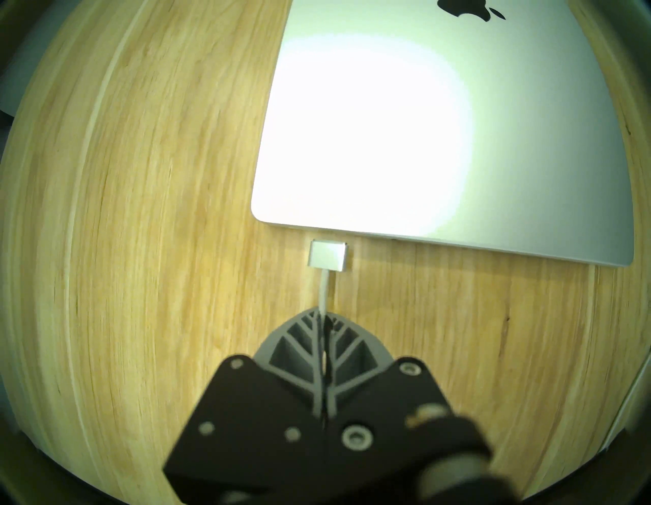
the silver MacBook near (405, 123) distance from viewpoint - 12 centimetres
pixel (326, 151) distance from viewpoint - 12 centimetres
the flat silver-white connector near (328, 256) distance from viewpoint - 11 centimetres
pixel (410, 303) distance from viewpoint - 13 centimetres
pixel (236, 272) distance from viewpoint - 14 centimetres
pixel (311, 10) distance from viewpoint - 13 centimetres
